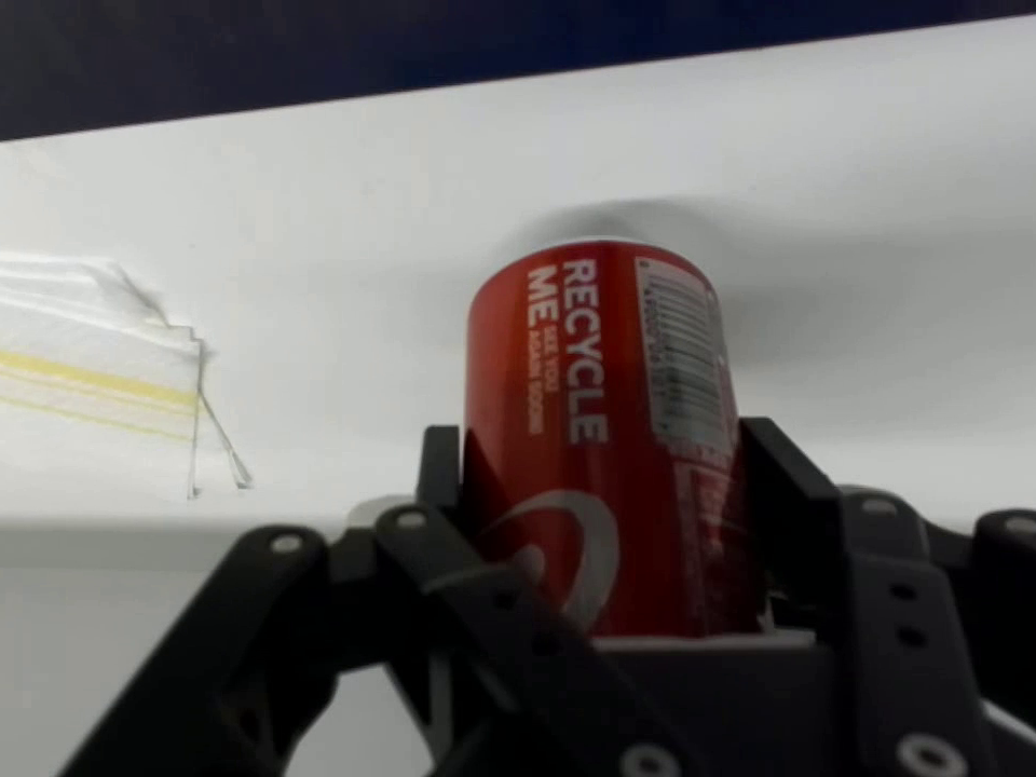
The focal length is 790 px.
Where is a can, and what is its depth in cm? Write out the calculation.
Location: (598, 355)
Endpoints: (463, 458), (738, 428)
Size in pixels = √((738 − 463)² + (458 − 428)²) = 277 px
Physical size ≈ 5.2 cm
Depth = focal length × physical size / size in pixels = 790 × 5.2 / 277 = 14.8 cm
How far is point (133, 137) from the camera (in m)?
0.18
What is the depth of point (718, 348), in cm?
15.7
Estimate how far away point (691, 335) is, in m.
0.15
